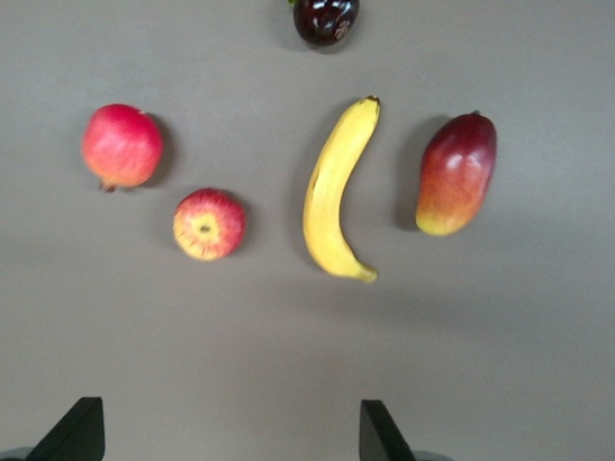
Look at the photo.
[request] When the apple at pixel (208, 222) is pulled away from the banana, which side of the apple goes first, right or left?
[reply] left
[request] Which side of the apple, right or left from the camera's view, can a gripper come in from sideways with no risk of bumping the banana?
[reply] left
